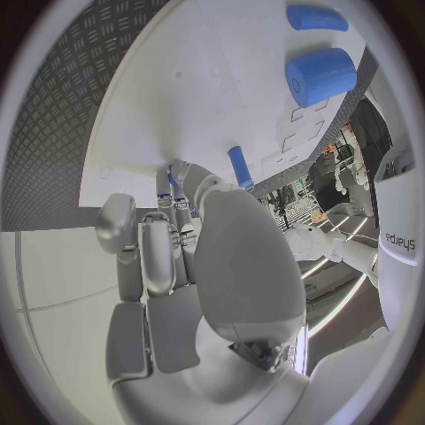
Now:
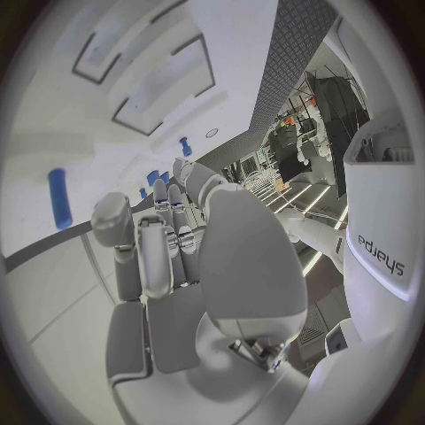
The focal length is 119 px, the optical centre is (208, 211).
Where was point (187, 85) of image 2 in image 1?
[309, 133]
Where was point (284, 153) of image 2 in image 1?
[322, 182]
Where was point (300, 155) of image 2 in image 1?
[338, 184]
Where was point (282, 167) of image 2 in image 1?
[320, 197]
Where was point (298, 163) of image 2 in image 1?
[336, 192]
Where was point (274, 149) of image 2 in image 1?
[312, 177]
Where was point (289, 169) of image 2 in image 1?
[327, 199]
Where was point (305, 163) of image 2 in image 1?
[343, 192]
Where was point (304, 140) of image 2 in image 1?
[342, 167]
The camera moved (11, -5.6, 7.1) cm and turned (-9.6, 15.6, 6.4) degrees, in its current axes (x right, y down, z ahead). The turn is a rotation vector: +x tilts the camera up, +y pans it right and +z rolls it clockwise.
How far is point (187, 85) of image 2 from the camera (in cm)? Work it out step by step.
Match in image 1: (309, 133)
Lens distortion: too large to triangulate
Estimated depth: about 6.2 cm
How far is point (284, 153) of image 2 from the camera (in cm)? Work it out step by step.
Match in image 1: (322, 182)
Lens distortion: too large to triangulate
Estimated depth: about 218.8 cm
